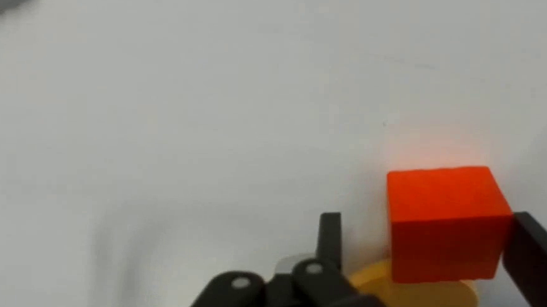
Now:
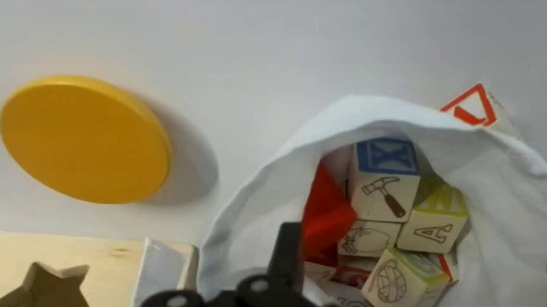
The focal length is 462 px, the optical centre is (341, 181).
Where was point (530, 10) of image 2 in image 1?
out of view
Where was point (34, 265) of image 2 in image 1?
out of view
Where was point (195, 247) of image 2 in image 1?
out of view
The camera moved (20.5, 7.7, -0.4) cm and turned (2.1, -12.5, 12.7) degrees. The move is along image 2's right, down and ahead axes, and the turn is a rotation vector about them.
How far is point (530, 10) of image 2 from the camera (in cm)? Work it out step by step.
In image 1: out of view, so can't triangulate
Estimated depth ≈ 18.8 cm
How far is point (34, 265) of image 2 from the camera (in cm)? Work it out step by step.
In image 1: out of view, so can't triangulate
Estimated depth ≈ 26.8 cm
